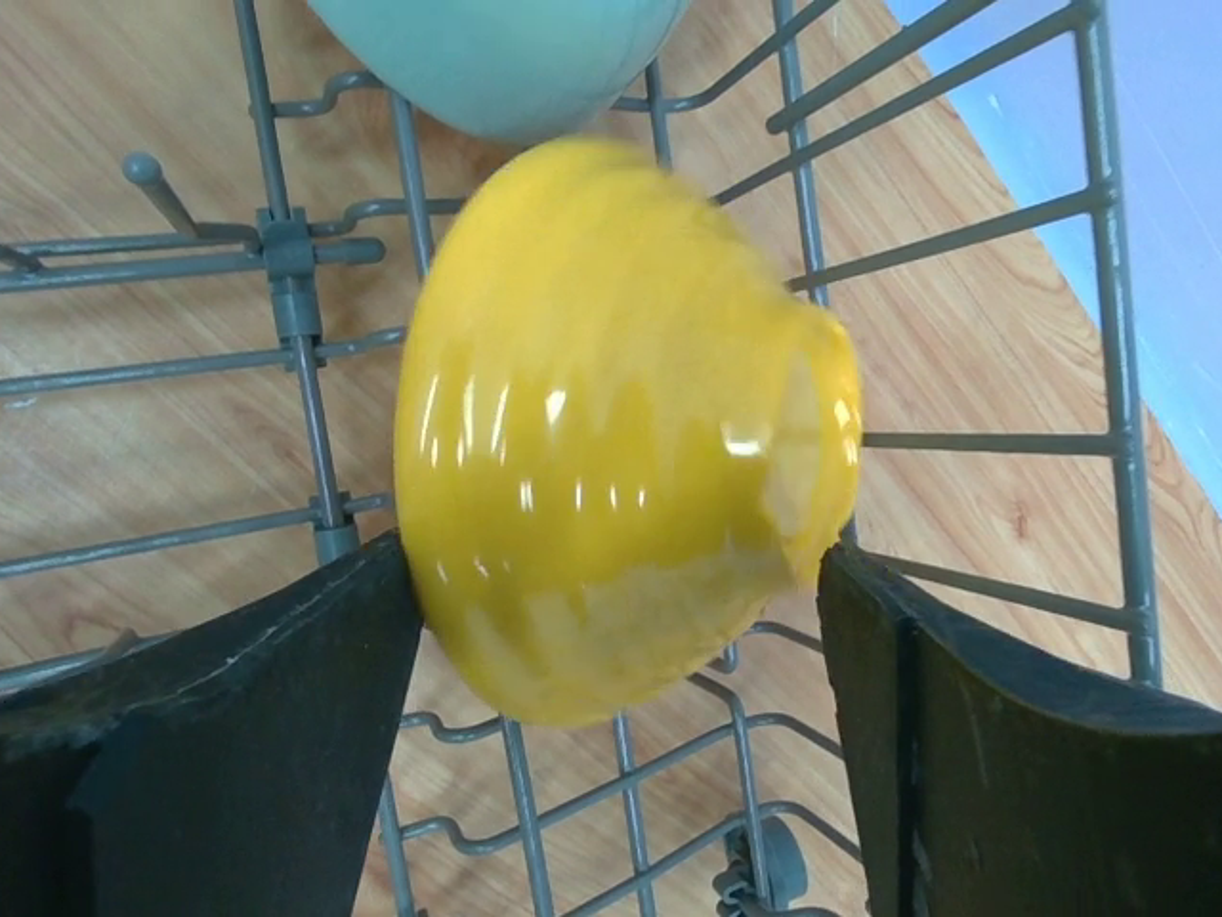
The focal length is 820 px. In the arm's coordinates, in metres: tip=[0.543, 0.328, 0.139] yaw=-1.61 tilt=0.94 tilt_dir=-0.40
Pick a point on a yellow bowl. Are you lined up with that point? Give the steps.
Yellow bowl: pixel (627, 415)
Where the gripper would land, going straight down: (617, 552)
Offset right in the image ≈ -0.006 m
Offset up in the image ≈ 0.025 m
Image right, in the arm's axes = (cos(yaw), sin(yaw)) = (cos(-1.61), sin(-1.61)) = (-0.039, -0.999)
Image up, in the arm's axes = (-sin(yaw), cos(yaw)) = (0.999, -0.039)
Move = offset right * image right + offset up * image up = -0.006 * (-0.039, -0.999) + 0.025 * (0.999, -0.039) = (0.025, 0.005) m
Goal = tip + move = (0.543, 0.328) + (0.025, 0.005) = (0.568, 0.333) m
Distance to move = sqrt(0.025^2 + 0.005^2) = 0.025 m
Lined up (within 0.02 m)? 0.025 >= 0.02, so no
